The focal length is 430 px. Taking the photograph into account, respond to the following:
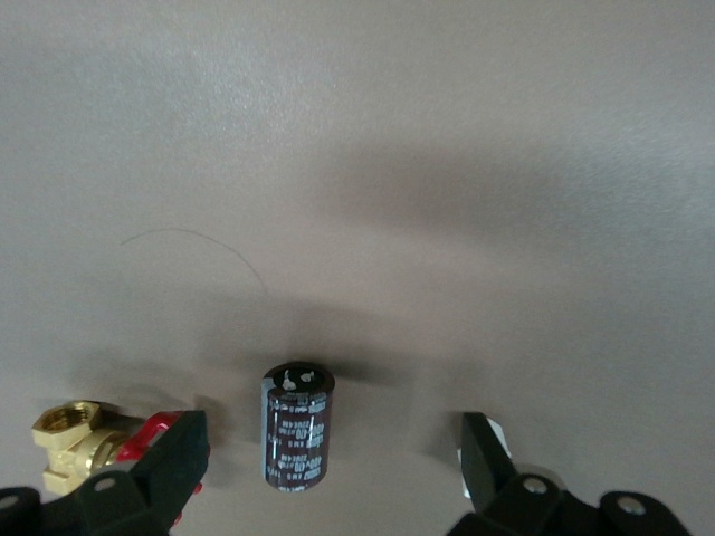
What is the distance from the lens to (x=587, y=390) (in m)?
0.189

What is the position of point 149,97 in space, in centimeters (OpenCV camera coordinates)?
(-8.2, -6.7, 16.5)

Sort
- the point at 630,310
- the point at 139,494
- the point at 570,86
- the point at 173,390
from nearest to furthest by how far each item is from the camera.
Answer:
the point at 139,494
the point at 570,86
the point at 630,310
the point at 173,390

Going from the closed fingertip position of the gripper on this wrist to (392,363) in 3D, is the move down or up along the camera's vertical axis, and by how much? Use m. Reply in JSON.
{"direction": "up", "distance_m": 0.022}

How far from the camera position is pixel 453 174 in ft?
0.546

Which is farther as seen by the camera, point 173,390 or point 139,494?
point 173,390

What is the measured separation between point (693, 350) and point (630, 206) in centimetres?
7.0

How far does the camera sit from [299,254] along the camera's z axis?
179 mm

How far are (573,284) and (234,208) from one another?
142 mm

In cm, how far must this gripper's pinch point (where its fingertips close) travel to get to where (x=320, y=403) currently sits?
1.4

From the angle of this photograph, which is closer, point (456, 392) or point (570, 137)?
point (570, 137)

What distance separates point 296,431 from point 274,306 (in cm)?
5.2

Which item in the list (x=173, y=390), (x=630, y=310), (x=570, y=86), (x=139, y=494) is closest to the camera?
(x=139, y=494)

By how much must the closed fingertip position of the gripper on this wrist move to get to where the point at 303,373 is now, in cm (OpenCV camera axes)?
(-1.4, -1.9, 2.0)

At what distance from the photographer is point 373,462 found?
20.7 cm

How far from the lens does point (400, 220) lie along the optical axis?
17.3cm

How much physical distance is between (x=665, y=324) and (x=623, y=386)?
1.26 inches

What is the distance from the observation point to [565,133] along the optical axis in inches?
6.29

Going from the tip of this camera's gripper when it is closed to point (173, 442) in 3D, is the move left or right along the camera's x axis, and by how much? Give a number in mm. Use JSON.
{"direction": "left", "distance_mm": 45}

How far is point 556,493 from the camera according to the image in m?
0.102

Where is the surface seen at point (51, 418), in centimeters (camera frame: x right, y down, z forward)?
(-14.2, 6.7, 19.7)

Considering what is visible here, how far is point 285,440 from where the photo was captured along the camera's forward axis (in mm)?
173

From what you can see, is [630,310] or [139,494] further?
[630,310]

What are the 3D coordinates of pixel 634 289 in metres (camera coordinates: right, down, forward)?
(0.111, 0.007, 0.175)

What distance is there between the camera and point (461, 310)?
182 mm

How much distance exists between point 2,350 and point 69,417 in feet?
0.148

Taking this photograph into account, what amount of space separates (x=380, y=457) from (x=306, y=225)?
0.116m
